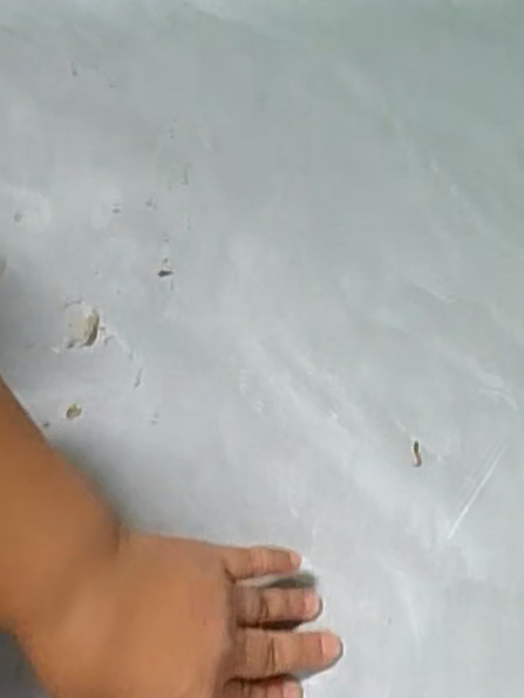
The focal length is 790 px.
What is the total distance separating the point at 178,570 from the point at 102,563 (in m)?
0.043

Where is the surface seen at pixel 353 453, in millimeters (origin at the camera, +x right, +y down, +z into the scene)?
(57, 64, 489)

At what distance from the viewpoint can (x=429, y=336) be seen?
53.3 centimetres

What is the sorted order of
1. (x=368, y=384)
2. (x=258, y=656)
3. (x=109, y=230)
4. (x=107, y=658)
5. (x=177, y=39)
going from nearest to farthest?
(x=107, y=658)
(x=258, y=656)
(x=368, y=384)
(x=109, y=230)
(x=177, y=39)

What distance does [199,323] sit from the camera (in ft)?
1.777

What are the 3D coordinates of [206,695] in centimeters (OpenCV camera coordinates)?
(-2.2, 14.7, 35.8)

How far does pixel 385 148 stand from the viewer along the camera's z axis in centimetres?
60.7

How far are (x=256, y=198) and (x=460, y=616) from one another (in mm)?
322

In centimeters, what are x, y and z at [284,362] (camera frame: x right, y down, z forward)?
(1.5, 0.8, 52.4)

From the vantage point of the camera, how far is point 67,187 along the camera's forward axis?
1.997 ft

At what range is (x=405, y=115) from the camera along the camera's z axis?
618mm

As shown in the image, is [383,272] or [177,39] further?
[177,39]

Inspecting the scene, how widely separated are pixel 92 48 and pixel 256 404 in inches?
14.73

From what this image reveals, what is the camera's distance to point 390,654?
0.435 meters

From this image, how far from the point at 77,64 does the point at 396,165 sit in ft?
0.958

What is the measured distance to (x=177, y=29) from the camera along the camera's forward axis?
0.689m

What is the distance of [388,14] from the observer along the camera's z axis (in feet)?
2.276

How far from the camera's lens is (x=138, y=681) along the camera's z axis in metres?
0.343

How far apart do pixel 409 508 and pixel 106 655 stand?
0.656ft

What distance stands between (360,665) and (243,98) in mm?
429

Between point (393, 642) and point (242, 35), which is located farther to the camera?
point (242, 35)

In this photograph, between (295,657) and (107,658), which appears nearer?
(107,658)

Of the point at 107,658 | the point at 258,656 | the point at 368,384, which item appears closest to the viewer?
the point at 107,658
